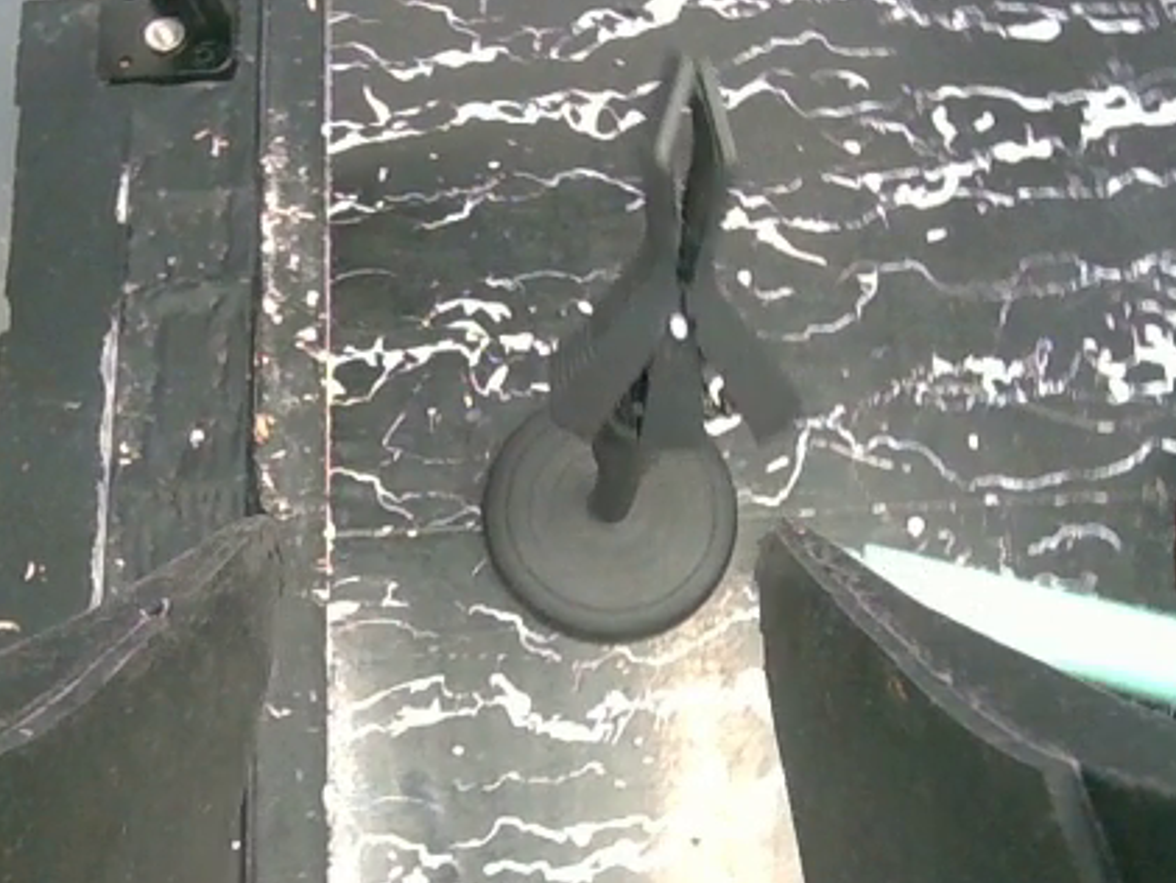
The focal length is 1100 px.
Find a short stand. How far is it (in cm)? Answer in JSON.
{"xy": [610, 504], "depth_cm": 44.7}
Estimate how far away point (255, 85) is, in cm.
55.7
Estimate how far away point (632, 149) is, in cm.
53.8
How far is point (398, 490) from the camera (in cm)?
48.6
